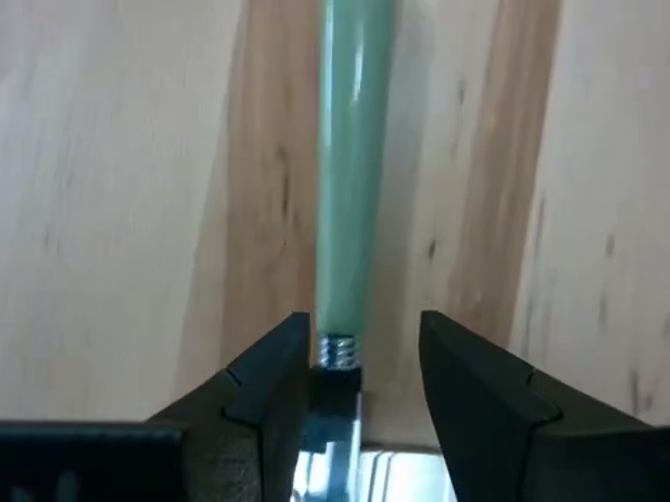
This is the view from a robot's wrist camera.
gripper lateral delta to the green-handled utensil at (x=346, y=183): Left 0.6 cm.
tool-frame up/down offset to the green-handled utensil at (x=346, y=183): Up 3.6 cm.
